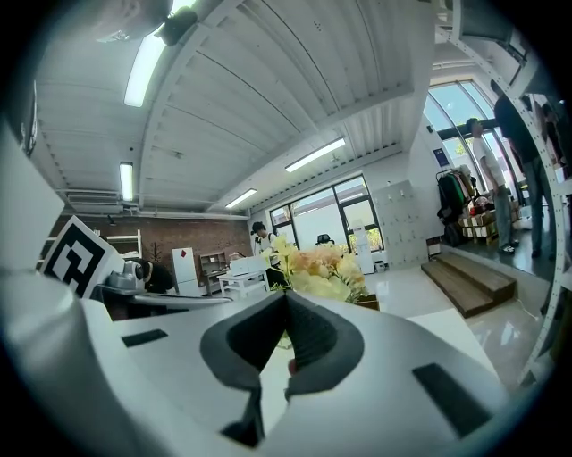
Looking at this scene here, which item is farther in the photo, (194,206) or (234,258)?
(194,206)

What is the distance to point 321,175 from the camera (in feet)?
12.293

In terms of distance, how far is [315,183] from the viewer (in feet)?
12.661

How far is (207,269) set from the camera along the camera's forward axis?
3.675m

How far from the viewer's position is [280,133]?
1.968m

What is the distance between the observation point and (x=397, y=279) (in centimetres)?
190.7

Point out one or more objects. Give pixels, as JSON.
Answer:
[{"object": "flowers", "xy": [321, 267]}]

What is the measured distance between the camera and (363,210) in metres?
3.422

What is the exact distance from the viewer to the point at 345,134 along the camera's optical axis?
7.234 feet

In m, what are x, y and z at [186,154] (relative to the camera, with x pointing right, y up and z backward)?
(-1.684, 1.218, -1.827)

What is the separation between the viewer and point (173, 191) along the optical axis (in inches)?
106.61

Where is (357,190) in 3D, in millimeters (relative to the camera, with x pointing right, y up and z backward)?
(2022, 1015, -3488)

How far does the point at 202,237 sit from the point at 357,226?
4438mm

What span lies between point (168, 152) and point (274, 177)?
244.8 centimetres

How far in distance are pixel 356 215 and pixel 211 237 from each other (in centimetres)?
452.4

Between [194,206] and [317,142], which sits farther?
[194,206]

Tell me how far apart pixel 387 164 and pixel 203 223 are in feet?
18.487

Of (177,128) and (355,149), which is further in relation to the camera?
(355,149)
